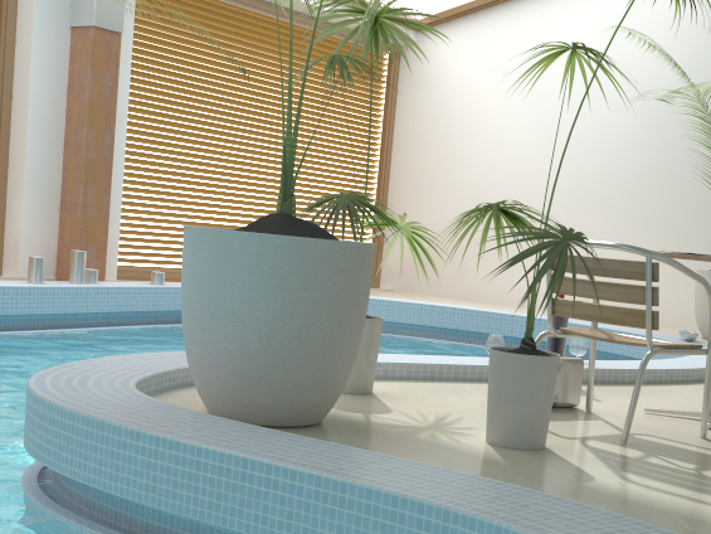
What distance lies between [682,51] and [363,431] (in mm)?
9022

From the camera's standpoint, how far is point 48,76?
9.87m

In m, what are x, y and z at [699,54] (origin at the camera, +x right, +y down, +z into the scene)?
(3.58, -2.21, 11.57)

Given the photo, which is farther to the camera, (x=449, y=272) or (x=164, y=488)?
(x=449, y=272)

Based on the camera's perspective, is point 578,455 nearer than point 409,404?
Yes

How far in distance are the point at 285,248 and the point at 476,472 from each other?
37.1 inches

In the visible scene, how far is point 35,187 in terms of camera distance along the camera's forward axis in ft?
32.3

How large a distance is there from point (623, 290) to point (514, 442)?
2.74ft

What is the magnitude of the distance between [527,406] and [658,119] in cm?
877

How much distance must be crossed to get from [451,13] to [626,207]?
3.25m

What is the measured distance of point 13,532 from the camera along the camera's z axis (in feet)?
10.5

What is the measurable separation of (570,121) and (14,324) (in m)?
6.78

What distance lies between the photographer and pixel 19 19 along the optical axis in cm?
983

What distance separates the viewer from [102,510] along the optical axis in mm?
3391

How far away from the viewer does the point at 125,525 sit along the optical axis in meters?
3.31

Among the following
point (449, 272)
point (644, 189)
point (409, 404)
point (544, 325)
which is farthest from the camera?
point (449, 272)

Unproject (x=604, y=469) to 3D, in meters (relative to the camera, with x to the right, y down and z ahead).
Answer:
(0.80, 0.65, 3.50)

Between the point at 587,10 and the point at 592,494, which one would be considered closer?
the point at 592,494

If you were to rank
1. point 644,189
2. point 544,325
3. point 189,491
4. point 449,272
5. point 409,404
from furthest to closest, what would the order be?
point 449,272, point 644,189, point 544,325, point 409,404, point 189,491

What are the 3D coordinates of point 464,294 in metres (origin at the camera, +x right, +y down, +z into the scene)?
(1.31, 0.32, 13.28)

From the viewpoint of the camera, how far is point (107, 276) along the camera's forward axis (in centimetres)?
1051

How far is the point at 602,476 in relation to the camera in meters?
3.38

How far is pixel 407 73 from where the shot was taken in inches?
548
